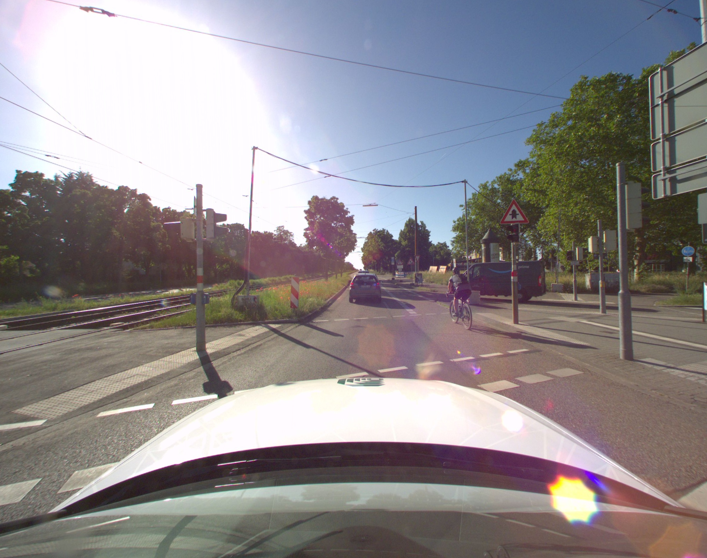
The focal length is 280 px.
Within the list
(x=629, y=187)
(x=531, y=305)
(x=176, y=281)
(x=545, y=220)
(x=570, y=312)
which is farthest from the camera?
(x=176, y=281)

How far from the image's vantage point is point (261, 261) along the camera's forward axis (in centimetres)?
6939

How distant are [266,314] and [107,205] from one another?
35211 mm

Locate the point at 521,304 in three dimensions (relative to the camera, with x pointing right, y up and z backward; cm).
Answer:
(830, -123, -1389)

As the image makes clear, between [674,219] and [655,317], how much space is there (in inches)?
569

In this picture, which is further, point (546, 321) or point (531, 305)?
point (531, 305)

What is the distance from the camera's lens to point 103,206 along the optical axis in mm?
31785

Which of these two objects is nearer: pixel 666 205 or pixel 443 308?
pixel 443 308

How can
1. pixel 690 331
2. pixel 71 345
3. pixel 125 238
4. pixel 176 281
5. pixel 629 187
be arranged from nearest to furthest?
pixel 629 187
pixel 71 345
pixel 690 331
pixel 125 238
pixel 176 281

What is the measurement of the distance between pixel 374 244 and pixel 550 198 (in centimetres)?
5417

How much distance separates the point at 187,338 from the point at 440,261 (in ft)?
253

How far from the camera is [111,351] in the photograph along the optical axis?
5.50 meters

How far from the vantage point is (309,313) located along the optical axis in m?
10.0

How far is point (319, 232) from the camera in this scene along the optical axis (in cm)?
2592

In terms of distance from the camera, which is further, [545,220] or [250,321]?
[545,220]

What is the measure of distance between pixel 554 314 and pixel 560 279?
16237mm

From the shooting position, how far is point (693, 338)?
6606mm

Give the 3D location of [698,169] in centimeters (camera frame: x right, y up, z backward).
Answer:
(752, 236, -599)

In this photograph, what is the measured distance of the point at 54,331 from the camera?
7.70 meters

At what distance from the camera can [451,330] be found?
7571 mm

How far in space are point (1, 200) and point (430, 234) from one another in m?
66.9

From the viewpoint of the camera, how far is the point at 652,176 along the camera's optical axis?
22.4ft

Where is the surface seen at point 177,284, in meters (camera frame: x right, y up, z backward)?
(-23.71, -0.70, -38.23)
